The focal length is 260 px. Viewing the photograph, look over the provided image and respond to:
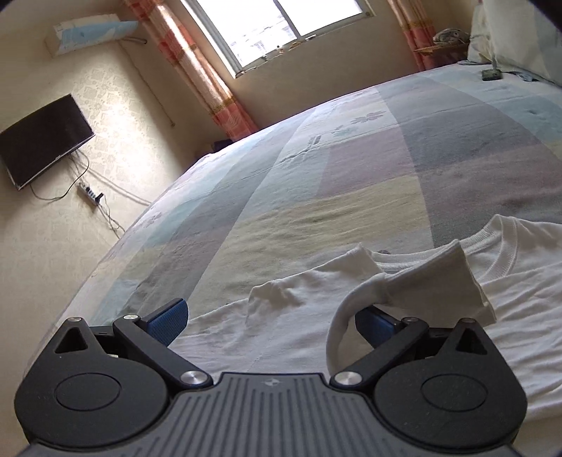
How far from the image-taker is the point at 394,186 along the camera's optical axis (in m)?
0.339

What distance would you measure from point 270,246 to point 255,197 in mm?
201

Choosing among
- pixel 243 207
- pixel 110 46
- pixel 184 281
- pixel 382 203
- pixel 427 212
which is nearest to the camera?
pixel 427 212

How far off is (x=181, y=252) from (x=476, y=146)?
60.1cm

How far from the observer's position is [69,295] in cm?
125.1

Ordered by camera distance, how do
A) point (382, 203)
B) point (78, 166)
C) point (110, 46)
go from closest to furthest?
point (382, 203), point (78, 166), point (110, 46)

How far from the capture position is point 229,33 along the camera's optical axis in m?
1.875

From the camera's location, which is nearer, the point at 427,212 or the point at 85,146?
the point at 427,212

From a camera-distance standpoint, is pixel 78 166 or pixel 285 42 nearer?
pixel 78 166

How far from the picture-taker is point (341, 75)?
5.928 ft

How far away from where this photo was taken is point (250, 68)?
6.680ft

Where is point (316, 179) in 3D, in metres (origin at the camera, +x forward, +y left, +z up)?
(0.482, -0.084, 0.118)

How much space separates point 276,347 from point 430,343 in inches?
7.34

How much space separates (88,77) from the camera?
146.4 cm

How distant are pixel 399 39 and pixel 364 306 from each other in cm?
228.9

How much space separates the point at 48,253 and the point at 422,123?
1.875 m

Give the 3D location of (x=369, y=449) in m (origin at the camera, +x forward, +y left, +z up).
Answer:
(0.035, -0.018, -0.039)

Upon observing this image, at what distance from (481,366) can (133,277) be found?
2.262 feet

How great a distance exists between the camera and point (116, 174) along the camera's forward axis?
1.698 meters

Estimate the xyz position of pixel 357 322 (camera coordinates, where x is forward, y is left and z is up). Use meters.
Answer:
(0.122, -0.042, -0.040)

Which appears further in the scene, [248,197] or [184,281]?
[248,197]

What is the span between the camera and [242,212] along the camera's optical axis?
0.534 m

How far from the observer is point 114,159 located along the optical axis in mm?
1695
